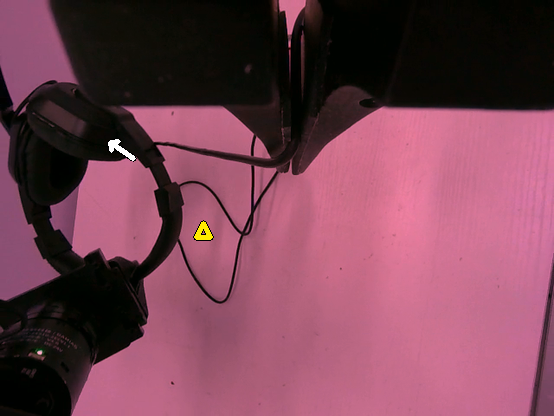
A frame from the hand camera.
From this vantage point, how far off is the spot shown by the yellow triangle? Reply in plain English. The camera depth at the spot shown by the yellow triangle is 18.8 inches.
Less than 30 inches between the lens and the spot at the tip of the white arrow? Yes.
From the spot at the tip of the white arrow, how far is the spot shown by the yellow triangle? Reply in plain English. In the real scene, the spot at the tip of the white arrow and the spot shown by the yellow triangle are separated by 8.2 inches, point to point.
